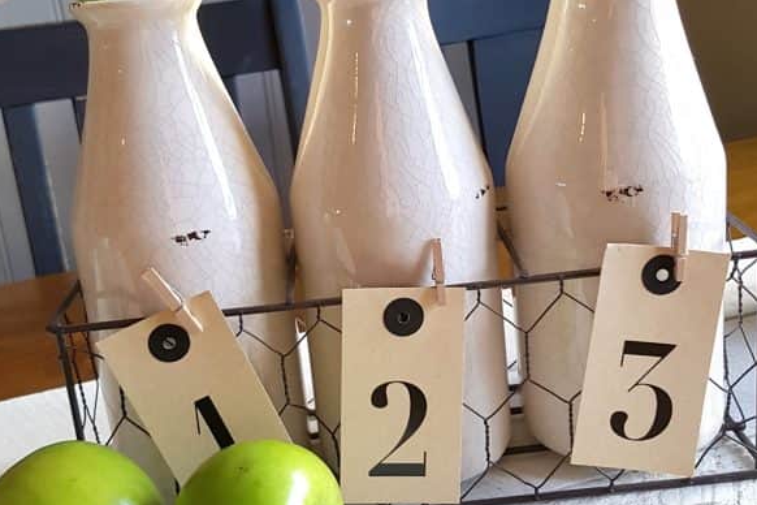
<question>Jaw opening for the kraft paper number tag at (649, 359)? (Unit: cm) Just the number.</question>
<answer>4.9</answer>
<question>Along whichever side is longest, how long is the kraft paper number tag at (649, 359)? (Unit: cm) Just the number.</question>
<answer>9.1</answer>
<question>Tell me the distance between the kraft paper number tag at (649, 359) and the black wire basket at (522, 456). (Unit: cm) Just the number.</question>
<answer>8.4</answer>
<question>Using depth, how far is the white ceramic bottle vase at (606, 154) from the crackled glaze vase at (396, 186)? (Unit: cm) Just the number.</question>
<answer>8.5</answer>
